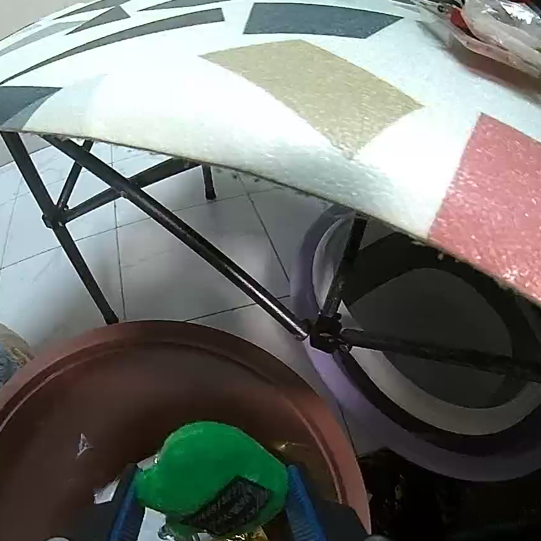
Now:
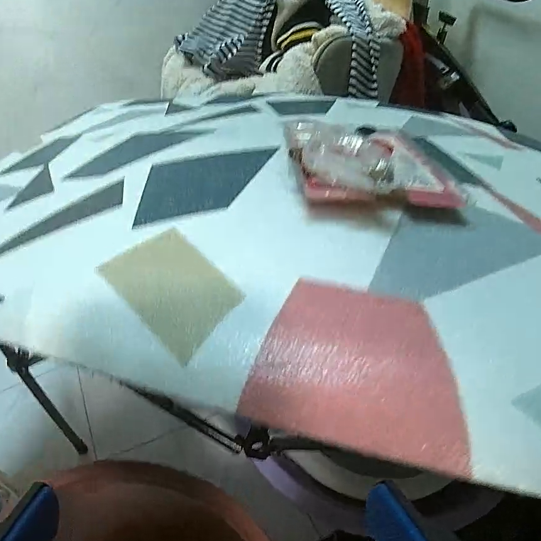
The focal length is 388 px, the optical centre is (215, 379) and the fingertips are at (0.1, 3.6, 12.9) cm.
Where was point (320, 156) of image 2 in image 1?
[482, 16]
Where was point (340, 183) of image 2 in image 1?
[507, 46]
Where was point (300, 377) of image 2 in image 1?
[505, 215]
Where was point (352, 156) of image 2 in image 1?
[521, 26]
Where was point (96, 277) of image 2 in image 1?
[202, 61]
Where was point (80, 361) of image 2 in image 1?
[178, 148]
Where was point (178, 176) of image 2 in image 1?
[290, 11]
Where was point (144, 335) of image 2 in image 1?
[284, 117]
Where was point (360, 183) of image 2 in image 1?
[529, 53]
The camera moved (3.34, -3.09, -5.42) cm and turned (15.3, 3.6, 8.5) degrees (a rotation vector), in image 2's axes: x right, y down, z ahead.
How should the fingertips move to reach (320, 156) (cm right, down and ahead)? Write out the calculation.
Same point in image 1: (482, 16)
Lens distortion: too large to triangulate
Depth: about 17.7 cm
Right of the camera: about 5.6 cm
Down from the camera: about -11.9 cm
Offset = (right, down, depth) - fingertips = (5.6, -11.9, 17.7) - (0.1, 3.6, 12.9) = (5.5, -15.5, 4.8) cm
Would closing now pinch that exact spot? no
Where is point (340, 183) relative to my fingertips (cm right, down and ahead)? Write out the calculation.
Same point in image 1: (507, 46)
Lens distortion: too large to triangulate
Depth: about 17.9 cm
Right of the camera: about 6.7 cm
Down from the camera: about -10.4 cm
Offset = (right, down, depth) - fingertips = (6.7, -10.4, 17.9) - (0.1, 3.6, 12.9) = (6.6, -14.0, 5.0) cm
Would closing now pinch that exact spot? no
